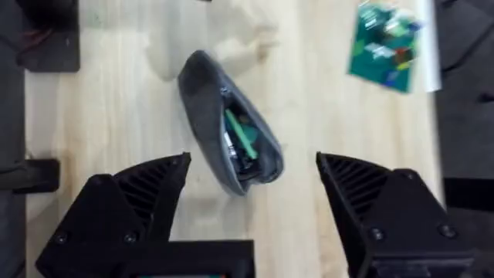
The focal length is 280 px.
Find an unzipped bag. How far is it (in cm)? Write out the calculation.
Location: (202, 89)
Edge pixels: (188, 58), (260, 183)
Size in the image = √((260 − 188)² + (183 − 58)²) = 144 px
Real size ≈ 22.9 cm
Depth = focal length × real size ÷ size in the image = 280 × 22.9 ÷ 144 = 44.5 cm
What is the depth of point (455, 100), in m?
1.94
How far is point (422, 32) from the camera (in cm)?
63.8
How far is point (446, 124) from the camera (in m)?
1.90
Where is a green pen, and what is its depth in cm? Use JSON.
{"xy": [243, 134], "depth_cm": 45.9}
